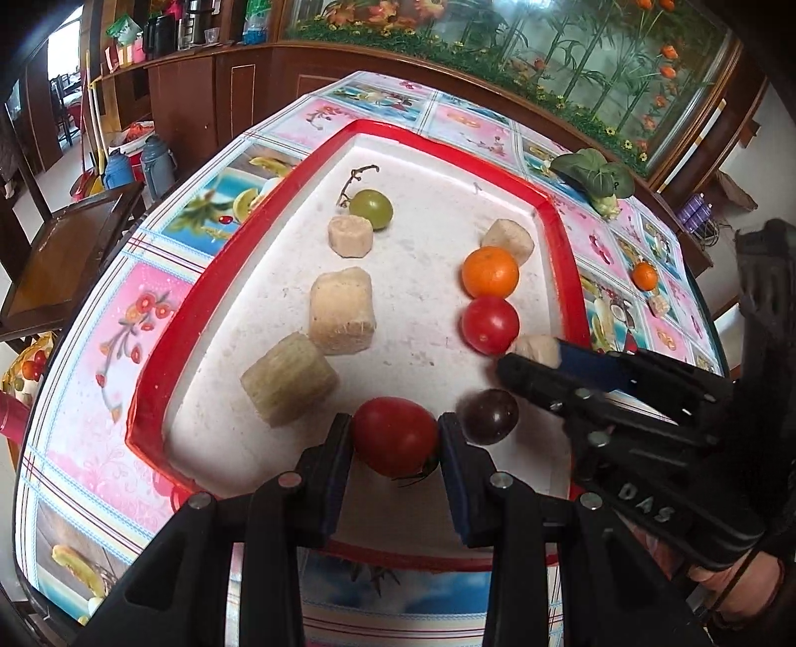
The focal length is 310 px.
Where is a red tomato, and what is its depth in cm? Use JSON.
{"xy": [395, 434], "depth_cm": 10.3}
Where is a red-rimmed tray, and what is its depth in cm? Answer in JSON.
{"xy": [164, 359], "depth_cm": 9.9}
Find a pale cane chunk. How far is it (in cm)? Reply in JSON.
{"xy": [536, 348], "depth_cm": 14.3}
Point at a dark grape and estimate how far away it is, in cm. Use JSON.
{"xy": [488, 415], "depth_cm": 12.2}
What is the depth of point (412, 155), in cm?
24.2
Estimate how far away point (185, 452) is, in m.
0.10
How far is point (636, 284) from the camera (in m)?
0.27
